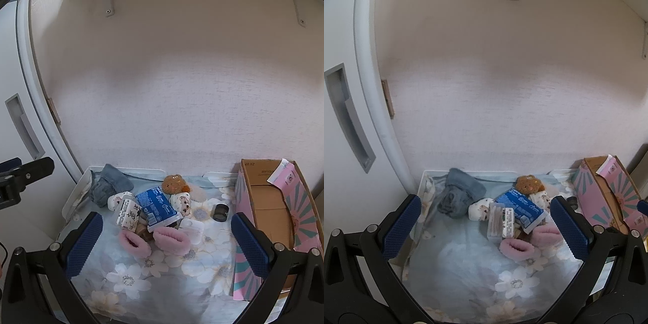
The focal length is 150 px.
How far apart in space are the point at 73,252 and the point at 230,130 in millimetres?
324

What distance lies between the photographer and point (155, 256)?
0.908 feet

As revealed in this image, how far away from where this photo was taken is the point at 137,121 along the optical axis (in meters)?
0.320

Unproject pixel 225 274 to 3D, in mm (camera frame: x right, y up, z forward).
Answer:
(125, -224, 227)

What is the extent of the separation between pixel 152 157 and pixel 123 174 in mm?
101

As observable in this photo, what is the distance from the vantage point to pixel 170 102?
0.281 meters

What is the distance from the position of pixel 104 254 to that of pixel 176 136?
0.317 meters

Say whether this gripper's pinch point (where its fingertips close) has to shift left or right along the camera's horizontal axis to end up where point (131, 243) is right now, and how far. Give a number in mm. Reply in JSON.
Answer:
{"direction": "left", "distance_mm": 66}

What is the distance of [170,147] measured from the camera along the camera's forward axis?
0.353m

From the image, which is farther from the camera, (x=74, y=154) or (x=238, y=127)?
(x=74, y=154)

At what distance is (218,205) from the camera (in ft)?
1.066

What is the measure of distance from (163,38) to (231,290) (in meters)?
0.481

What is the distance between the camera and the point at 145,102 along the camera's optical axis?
0.288 m

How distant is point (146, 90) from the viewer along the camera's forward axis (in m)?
0.270

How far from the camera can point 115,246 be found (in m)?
0.302

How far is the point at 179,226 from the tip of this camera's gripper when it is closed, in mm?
221

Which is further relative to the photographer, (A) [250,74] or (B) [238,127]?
(B) [238,127]

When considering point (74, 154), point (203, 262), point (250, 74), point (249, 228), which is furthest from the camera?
point (74, 154)

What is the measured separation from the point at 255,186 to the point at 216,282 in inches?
10.75

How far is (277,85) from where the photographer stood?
207mm

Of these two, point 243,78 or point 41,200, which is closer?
point 243,78

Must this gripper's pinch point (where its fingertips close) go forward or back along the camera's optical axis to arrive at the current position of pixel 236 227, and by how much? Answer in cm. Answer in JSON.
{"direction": "back", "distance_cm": 3.7}

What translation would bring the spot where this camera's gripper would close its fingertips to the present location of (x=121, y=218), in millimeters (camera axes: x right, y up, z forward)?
(-89, -70, 159)

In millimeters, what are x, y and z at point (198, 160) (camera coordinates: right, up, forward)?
(87, 2, 364)

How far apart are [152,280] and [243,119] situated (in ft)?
1.231

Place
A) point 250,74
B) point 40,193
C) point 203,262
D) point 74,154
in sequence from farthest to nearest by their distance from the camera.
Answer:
point 74,154
point 40,193
point 203,262
point 250,74

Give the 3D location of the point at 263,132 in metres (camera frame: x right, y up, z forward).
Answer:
(0.222, 0.068, 0.278)
